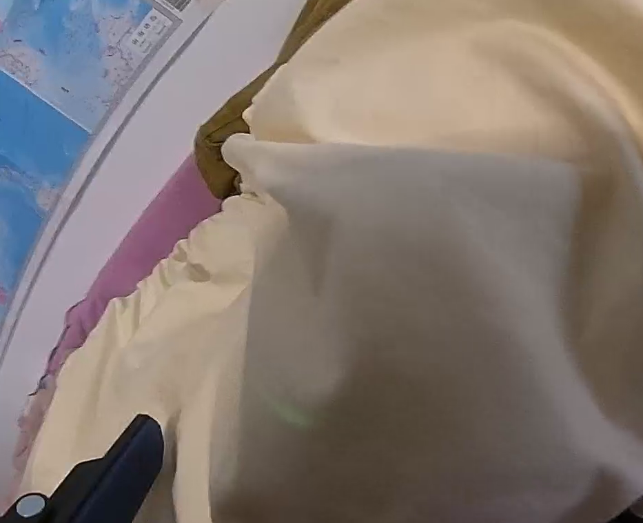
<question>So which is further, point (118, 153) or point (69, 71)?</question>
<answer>point (118, 153)</answer>
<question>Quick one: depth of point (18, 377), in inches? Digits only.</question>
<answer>21.2</answer>
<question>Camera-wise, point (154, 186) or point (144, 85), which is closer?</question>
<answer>point (144, 85)</answer>
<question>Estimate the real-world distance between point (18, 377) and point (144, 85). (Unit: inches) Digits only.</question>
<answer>20.3</answer>
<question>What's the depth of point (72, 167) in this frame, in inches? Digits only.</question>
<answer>14.3</answer>
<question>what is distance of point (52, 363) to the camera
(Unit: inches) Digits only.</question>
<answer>20.0</answer>
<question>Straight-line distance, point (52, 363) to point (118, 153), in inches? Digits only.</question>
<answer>13.6</answer>
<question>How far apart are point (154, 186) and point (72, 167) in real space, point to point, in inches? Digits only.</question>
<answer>3.6</answer>
